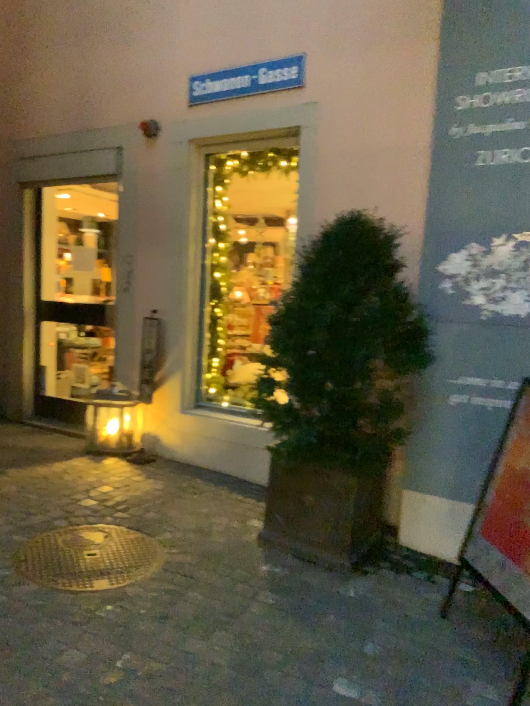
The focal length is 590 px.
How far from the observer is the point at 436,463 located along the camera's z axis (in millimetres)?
3303

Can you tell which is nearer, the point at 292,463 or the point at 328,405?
the point at 328,405

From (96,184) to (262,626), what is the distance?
359 centimetres

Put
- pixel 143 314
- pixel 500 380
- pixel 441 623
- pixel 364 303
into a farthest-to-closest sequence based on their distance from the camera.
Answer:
pixel 143 314
pixel 500 380
pixel 364 303
pixel 441 623

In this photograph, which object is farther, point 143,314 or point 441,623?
point 143,314

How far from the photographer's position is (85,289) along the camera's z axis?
4.77m

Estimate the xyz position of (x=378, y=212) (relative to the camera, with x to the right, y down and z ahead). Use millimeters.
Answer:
(698, -813, 3605)

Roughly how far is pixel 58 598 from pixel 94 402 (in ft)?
7.95

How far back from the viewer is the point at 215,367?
15.2 feet

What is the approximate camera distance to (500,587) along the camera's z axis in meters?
2.46

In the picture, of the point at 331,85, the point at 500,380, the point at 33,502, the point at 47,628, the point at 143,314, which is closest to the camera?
the point at 47,628

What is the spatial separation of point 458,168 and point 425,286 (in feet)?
2.21

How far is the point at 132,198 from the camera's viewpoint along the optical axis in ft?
15.2

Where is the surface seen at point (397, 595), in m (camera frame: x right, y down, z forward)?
(0.64, 1.19, 2.81)

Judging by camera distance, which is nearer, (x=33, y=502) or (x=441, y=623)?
(x=441, y=623)

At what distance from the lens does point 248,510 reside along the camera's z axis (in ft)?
11.9

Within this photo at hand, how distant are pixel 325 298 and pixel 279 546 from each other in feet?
4.43

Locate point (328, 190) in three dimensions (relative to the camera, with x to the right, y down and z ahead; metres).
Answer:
(0.41, -0.99, 3.77)

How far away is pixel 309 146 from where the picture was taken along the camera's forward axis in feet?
12.6

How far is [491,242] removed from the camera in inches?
124

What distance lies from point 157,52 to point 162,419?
9.15ft

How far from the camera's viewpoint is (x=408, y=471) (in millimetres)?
3357

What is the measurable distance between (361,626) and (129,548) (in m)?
1.18
